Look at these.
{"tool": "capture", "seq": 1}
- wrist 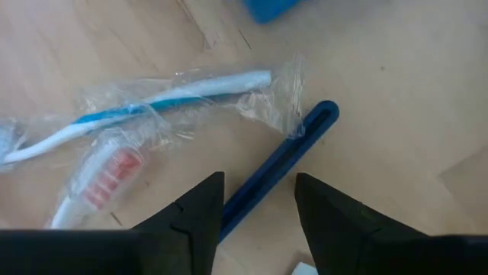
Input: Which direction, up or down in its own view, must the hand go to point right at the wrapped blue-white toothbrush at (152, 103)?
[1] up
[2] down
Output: 1
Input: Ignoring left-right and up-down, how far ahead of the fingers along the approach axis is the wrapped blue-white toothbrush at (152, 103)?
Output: 0.012 m.
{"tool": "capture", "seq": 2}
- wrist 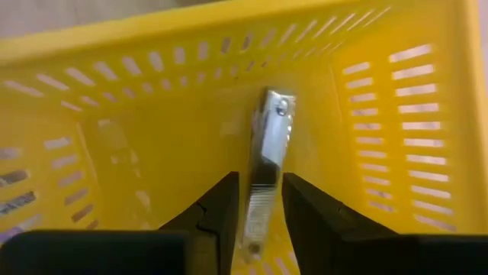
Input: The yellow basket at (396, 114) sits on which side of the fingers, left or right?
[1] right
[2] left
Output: 1
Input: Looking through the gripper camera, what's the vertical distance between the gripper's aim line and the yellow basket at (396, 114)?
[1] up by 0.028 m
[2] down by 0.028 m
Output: 1
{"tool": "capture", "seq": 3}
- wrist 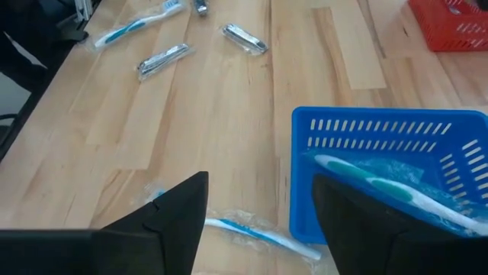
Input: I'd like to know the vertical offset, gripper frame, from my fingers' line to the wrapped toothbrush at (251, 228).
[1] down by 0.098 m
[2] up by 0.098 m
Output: 1
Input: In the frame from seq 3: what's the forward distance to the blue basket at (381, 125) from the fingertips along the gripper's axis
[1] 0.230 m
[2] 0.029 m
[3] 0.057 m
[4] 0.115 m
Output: 4
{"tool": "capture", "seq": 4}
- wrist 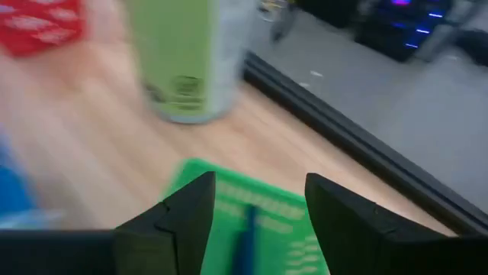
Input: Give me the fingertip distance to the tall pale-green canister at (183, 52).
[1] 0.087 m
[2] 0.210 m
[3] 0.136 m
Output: 3
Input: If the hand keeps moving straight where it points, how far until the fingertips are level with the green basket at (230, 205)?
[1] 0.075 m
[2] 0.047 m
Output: 1
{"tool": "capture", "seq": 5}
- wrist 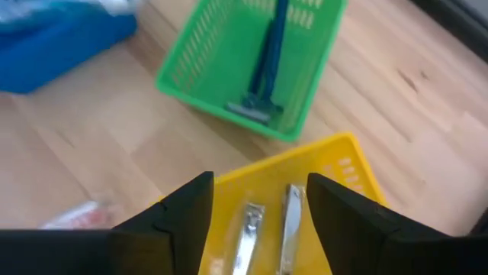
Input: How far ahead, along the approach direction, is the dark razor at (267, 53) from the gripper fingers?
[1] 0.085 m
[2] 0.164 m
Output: 2
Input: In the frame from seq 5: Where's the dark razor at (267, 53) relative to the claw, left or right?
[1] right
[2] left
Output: 1
